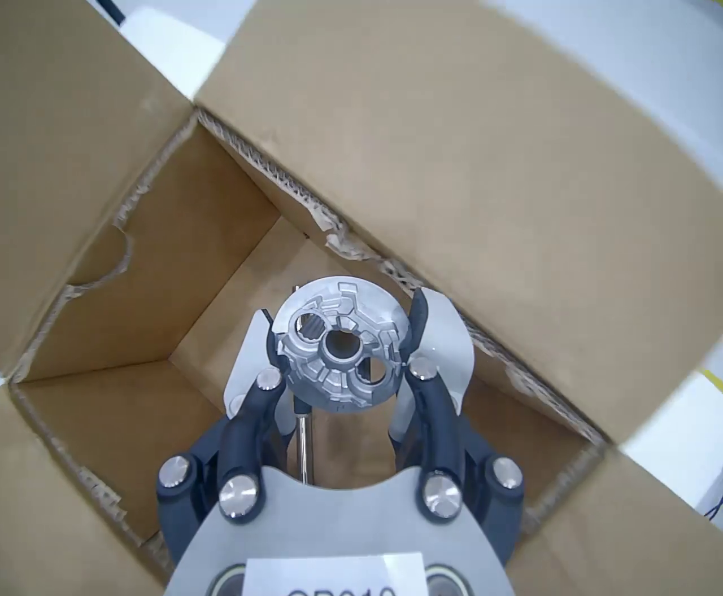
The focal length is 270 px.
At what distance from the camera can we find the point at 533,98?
0.115m

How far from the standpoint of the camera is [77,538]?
0.149 metres

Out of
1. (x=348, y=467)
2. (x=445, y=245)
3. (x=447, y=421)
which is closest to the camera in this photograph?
(x=447, y=421)

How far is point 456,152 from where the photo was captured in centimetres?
12.3

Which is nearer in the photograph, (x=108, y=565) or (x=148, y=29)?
(x=108, y=565)

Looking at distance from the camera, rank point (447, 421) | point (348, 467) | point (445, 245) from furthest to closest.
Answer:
1. point (348, 467)
2. point (445, 245)
3. point (447, 421)

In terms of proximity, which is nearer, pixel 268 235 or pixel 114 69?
pixel 114 69

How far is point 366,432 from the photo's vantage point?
287 mm

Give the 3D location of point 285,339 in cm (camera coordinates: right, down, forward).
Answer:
(-2.7, 1.6, 11.2)

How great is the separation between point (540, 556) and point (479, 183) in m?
0.179

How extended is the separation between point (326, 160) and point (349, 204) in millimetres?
26

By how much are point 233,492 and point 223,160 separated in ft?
0.671

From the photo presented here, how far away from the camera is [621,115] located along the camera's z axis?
0.109 meters

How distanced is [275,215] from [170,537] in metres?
0.285

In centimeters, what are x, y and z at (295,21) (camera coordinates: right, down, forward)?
(-3.0, -15.2, 13.4)

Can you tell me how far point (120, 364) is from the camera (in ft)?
0.826

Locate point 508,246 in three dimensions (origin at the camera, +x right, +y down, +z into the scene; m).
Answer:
(0.071, -0.025, 0.122)

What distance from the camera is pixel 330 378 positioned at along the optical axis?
0.388 ft

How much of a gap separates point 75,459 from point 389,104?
0.276m

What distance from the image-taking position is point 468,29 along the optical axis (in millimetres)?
117

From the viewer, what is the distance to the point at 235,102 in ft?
0.475

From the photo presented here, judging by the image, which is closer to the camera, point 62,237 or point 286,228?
point 62,237

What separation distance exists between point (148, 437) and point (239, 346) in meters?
0.113
